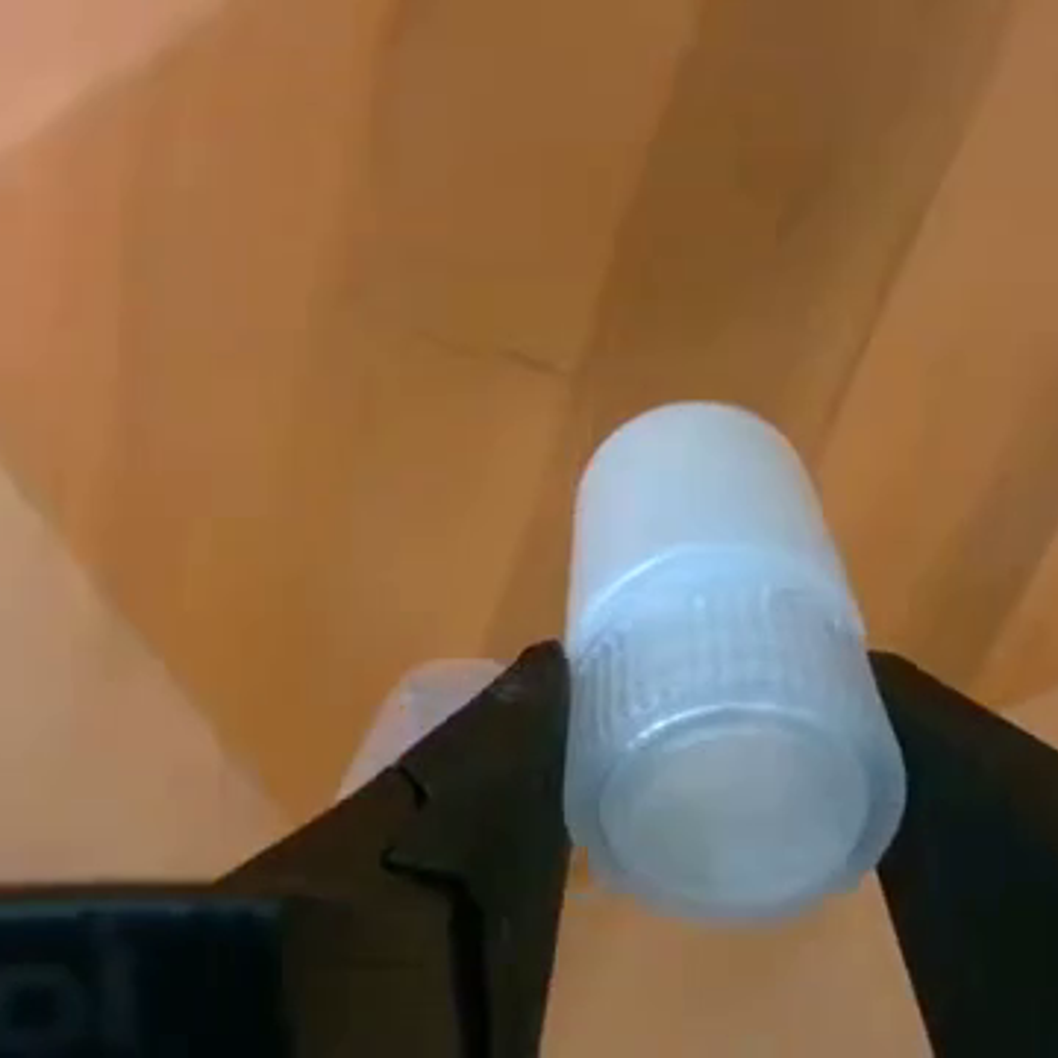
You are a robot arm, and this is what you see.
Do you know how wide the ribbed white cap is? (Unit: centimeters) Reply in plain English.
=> I'd say 3.2 centimetres.
